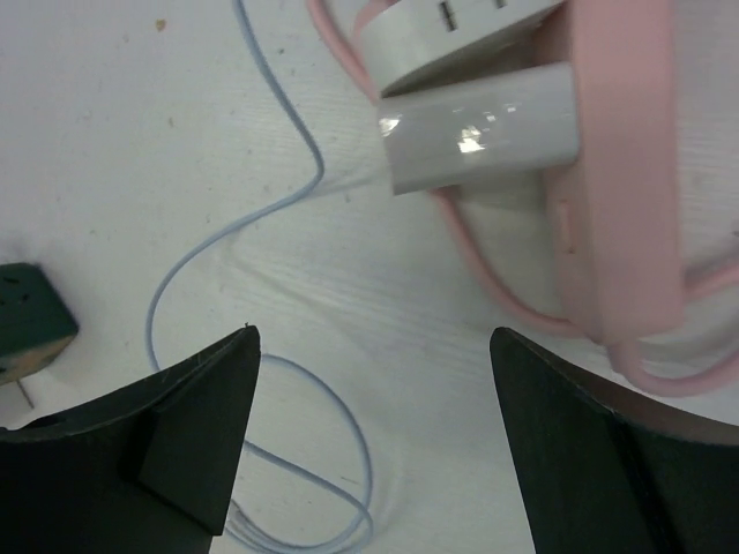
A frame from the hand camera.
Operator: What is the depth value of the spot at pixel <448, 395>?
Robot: About 21.1 centimetres.
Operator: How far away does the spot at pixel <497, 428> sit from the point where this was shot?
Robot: About 20.6 centimetres.
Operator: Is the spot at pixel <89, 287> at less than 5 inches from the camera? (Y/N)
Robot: N.
